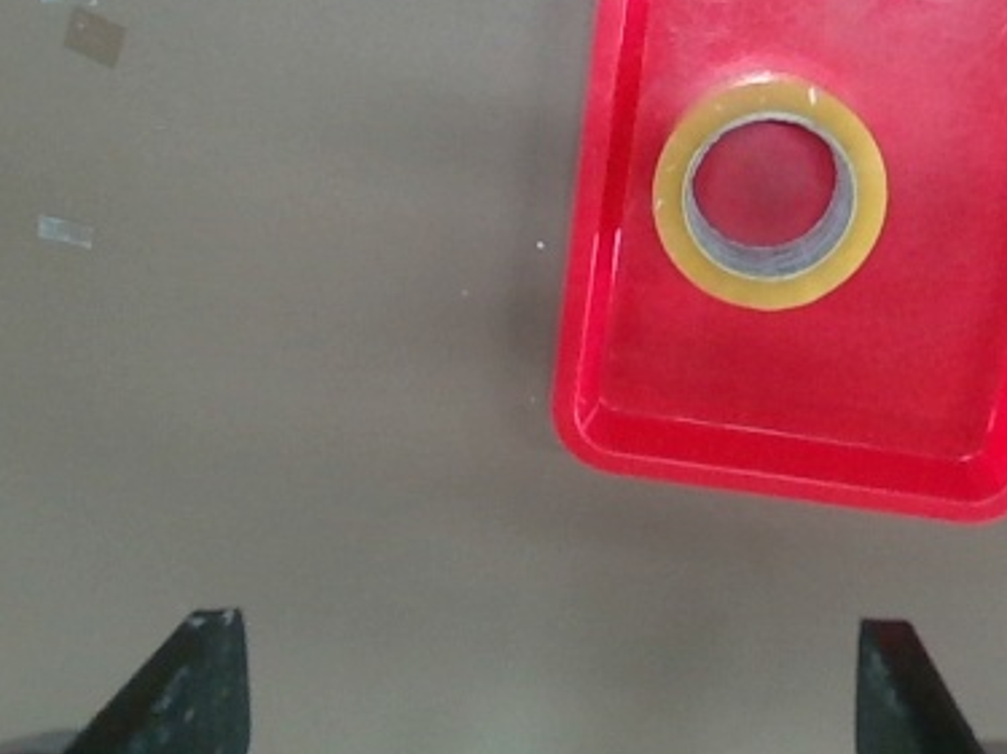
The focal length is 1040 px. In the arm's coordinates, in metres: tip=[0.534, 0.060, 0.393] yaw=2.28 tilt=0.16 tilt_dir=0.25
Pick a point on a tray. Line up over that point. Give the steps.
Tray: pixel (651, 436)
Where the gripper would land: (650, 203)
Offset right in the picture ~ -0.002 m
Offset up in the picture ~ -0.138 m
Picture right, in the arm's axes = (cos(yaw), sin(yaw)) = (cos(2.28), sin(2.28)) = (-0.651, 0.759)
Picture up, in the arm's axes = (-sin(yaw), cos(yaw)) = (-0.759, -0.651)
Move = offset right * picture right + offset up * picture up = -0.002 * (-0.651, 0.759) + (-0.138) * (-0.759, -0.651) = (0.106, 0.088) m
Goal = tip + move = (0.534, 0.060) + (0.106, 0.088) = (0.640, 0.148) m
Length of the move = sqrt(0.106**2 + 0.088**2) = 0.138 m
Already lined up (within 0.02 m)? 0.138 >= 0.02, so no
